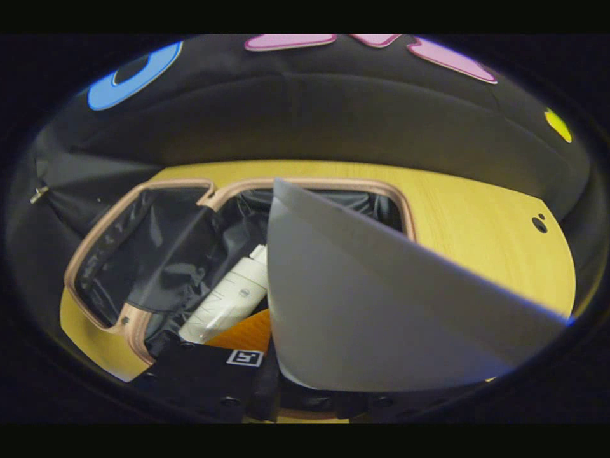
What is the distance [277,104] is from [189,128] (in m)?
0.217

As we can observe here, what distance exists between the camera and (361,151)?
1.080 feet

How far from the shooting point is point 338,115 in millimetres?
262

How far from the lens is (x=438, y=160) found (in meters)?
0.283

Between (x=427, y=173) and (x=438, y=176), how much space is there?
1.13 inches

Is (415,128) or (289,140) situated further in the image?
(289,140)

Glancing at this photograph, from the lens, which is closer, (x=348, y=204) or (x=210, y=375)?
(x=210, y=375)

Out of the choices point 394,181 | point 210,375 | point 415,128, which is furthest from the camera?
point 394,181

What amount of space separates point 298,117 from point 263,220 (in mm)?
216

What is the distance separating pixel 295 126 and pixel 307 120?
0.092ft

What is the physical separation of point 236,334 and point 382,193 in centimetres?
23.2

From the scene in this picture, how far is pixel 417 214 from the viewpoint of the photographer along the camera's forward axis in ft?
0.876

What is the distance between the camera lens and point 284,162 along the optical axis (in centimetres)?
39.2

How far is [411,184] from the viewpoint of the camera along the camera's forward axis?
31.5 cm

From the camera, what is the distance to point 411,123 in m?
0.233

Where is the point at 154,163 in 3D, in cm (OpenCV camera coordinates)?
(-45.7, -24.3, 40.1)

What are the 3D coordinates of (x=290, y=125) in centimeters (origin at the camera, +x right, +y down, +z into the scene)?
(-2.6, -21.6, 29.9)

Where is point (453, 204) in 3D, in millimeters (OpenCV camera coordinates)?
(280, -61, 273)

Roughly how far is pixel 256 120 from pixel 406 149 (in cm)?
28.4

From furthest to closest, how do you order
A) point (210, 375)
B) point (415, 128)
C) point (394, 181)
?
1. point (394, 181)
2. point (415, 128)
3. point (210, 375)

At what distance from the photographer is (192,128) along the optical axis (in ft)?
0.999

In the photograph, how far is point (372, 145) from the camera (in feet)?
1.013

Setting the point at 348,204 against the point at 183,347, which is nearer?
the point at 183,347
